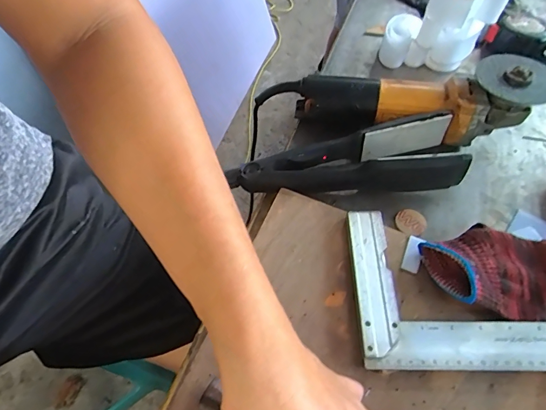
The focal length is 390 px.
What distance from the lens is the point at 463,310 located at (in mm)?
364

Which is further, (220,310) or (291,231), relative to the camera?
(291,231)

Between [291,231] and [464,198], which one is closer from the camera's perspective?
[291,231]

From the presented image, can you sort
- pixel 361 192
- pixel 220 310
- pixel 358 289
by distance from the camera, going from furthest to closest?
pixel 361 192 > pixel 358 289 > pixel 220 310

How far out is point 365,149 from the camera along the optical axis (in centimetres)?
46.4

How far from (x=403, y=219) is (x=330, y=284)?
12.3 cm

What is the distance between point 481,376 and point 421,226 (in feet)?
0.517

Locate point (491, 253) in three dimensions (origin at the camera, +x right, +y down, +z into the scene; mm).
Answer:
(213, 47, 381)

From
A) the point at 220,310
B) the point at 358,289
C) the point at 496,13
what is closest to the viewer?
the point at 220,310

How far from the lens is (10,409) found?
98.4cm

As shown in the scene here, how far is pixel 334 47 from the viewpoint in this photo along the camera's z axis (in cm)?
59.2

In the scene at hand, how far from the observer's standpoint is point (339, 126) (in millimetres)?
510

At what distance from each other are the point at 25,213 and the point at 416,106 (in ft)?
1.397

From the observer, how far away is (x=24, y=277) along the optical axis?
358 millimetres

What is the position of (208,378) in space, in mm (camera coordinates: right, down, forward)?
(-53, 145, 326)

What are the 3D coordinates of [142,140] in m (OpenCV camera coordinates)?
(-0.079, -0.039, 0.238)

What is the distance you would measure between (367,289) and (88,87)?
0.276 metres

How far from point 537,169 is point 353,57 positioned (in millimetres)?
295

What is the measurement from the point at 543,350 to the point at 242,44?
144.9 centimetres

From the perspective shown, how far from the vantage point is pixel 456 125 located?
460 mm

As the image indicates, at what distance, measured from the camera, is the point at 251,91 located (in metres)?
1.614

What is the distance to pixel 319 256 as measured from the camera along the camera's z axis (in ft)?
1.286

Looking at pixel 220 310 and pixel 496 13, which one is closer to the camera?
pixel 220 310
